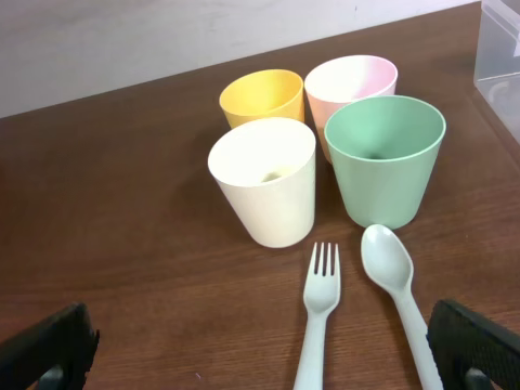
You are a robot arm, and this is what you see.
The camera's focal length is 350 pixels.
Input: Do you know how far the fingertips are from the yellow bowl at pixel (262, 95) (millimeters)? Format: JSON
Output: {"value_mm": 285}
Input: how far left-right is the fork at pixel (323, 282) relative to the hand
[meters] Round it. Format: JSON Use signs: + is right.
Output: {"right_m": 0.04}
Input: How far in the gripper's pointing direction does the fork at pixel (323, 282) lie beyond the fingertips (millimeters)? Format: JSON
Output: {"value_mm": 130}
